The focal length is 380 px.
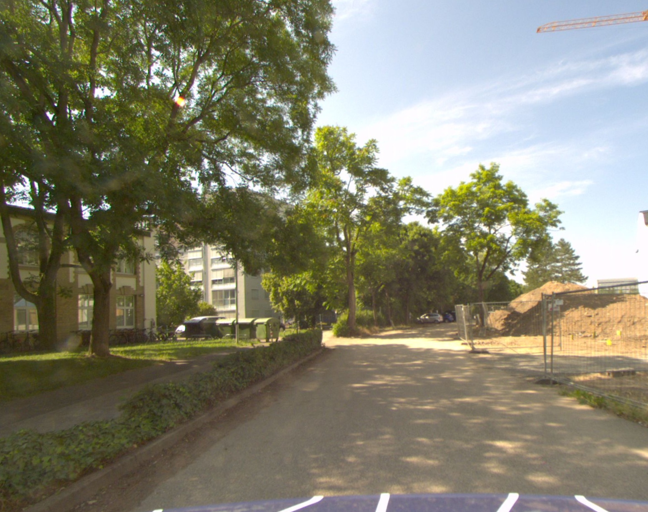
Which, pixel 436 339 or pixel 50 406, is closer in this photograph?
pixel 50 406

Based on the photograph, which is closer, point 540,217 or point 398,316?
point 540,217

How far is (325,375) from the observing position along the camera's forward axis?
10498 millimetres

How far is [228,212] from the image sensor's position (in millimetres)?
9168

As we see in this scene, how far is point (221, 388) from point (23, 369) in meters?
9.49

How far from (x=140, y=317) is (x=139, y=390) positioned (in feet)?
68.9

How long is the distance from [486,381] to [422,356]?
5.68 m

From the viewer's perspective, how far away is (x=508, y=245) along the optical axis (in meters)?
23.4

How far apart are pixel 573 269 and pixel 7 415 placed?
3353 inches

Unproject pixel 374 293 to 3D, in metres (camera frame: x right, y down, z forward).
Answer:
(5.51, 3.86, 38.86)

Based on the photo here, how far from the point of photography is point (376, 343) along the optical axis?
20.8 m

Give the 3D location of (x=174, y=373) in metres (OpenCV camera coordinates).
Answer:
(-3.95, 3.25, 10.88)

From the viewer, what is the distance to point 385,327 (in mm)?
33960

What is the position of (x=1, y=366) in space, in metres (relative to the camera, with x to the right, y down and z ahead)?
(-10.67, 3.84, 14.49)

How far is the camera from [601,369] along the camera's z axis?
9501 mm

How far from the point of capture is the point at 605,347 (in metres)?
13.8

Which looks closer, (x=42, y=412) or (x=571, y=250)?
(x=42, y=412)

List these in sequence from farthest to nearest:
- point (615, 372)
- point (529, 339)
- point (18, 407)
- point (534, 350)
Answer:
point (529, 339) → point (534, 350) → point (615, 372) → point (18, 407)

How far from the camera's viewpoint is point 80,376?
1101 cm

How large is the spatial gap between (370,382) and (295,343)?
385 centimetres

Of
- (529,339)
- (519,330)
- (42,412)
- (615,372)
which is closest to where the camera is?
(42,412)

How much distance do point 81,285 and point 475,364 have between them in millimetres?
23874

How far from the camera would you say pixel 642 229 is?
2640 inches
